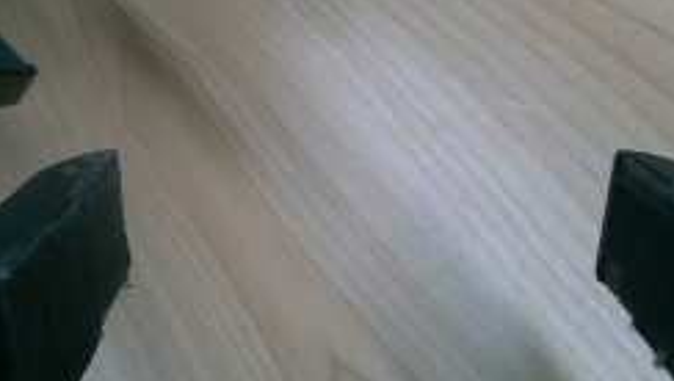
Q1. which one is more distant the spot at x=255, y=329 or the spot at x=78, y=125
A1. The spot at x=78, y=125 is more distant.

Q2. Where along the depth axis is the spot at x=667, y=92, counting from the camera?
A2. 0.161 metres, roughly.

Q3. Guess how far the spot at x=429, y=15 is from the lens.
A3. It's about 0.185 metres away.

Q4. What distance separates the spot at x=1, y=15 from the camera?
A4. Close to 0.220 metres.

Q5. Is the spot at x=589, y=271 at less than 0.09 metres from the camera? Answer yes or no.
A5. No

Q6. What's the camera depth reading for the spot at x=153, y=164?
A6. It's about 0.180 metres away.

